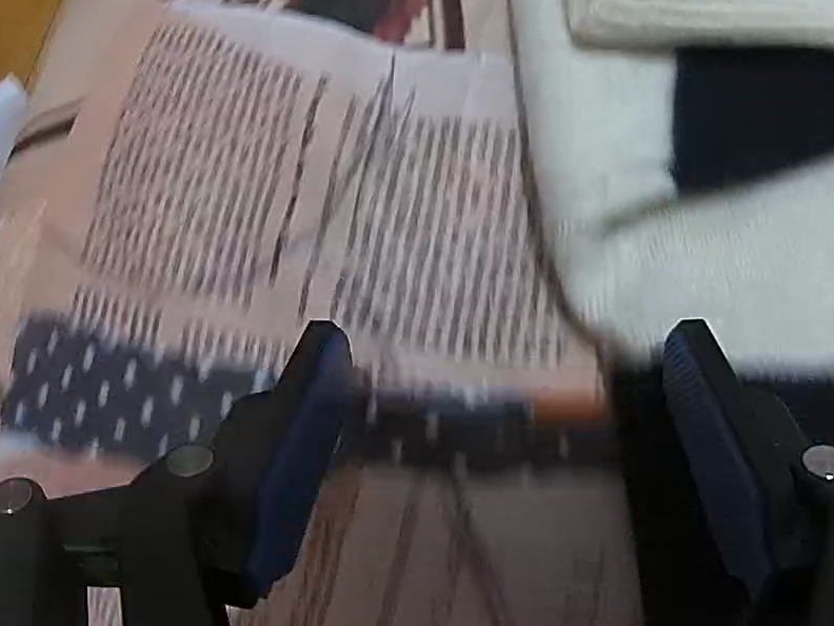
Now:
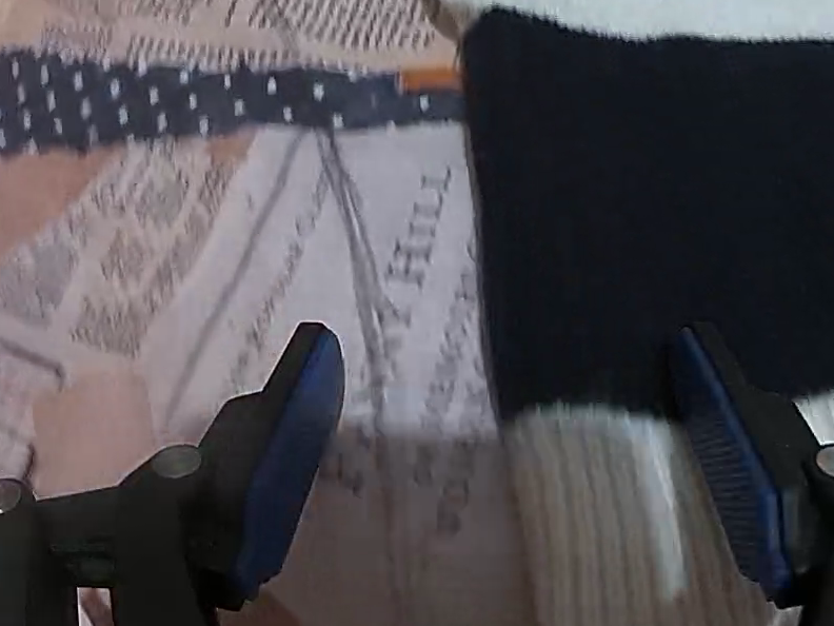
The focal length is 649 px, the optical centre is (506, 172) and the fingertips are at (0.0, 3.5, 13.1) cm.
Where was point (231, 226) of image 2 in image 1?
[353, 602]
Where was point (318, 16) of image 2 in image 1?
[416, 305]
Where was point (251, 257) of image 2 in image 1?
out of view
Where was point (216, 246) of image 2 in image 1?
out of view
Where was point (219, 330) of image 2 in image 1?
out of view
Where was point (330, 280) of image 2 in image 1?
out of view
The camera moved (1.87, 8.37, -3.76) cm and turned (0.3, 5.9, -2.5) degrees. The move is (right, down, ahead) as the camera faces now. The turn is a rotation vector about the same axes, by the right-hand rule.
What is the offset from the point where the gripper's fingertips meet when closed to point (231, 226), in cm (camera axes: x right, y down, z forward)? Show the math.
Same point in image 1: (353, 602)
Lens distortion: too large to triangulate
Estimated depth ≈ 15.8 cm
Right of the camera ≈ -7.2 cm
Down from the camera ≈ 1.4 cm
Offset = (right, down, depth) - fingertips = (-7.2, 1.4, 15.8) - (0.0, 3.5, 13.1) = (-7.2, -2.1, 2.7) cm
Would the fingertips close on that exact spot? no
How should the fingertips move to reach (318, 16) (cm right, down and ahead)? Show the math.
Same point in image 1: (416, 305)
Lens distortion: small
Corrected for the turn = (416, 305) rotated by (-0.3, -5.9, 2.5) degrees = (341, 306)
Shift in y = 306 - 16 = 290 px
Pixels from centre = 306 - 172 = 134 px
Depth = (focal length * move down - pixels from centre * move ahead) / shift = (649 * 8.37 - 134 * (-3.76)) / 290 = (5432.13 - (-503.84)) / 290 = 5935.97 / 290 = 20.5 cm
Right of the camera ≈ -6.2 cm
Down from the camera ≈ -5.1 cm
Offset = (right, down, depth) - fingertips = (-6.2, -5.1, 20.5) - (0.0, 3.5, 13.1) = (-6.2, -8.6, 7.4) cm
Would the fingertips close on that exact spot? no
